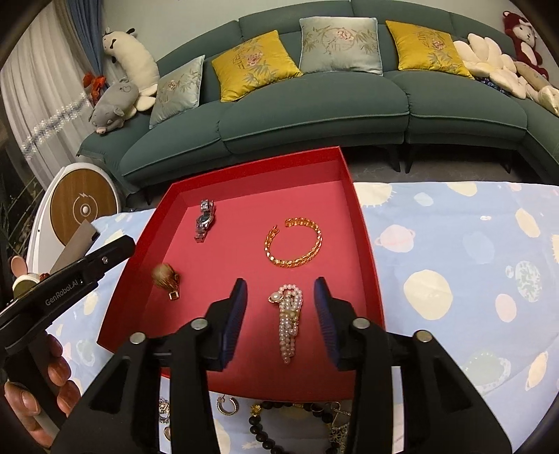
point (193, 349) vs point (123, 166) closest:
Point (193, 349).
camera-to-point (302, 303) distance:
165 millimeters.
depth of point (247, 58):
842 millimeters.
lens-to-point (383, 132) distance:
644 millimeters.
closer one (point (297, 379), point (290, 254)):
Point (297, 379).
est. distance point (383, 132) to point (247, 58):
772 millimeters.
3D distance between point (290, 254) and point (297, 379):
116 millimeters.
d(point (193, 349), point (123, 166)):
1256 millimeters.
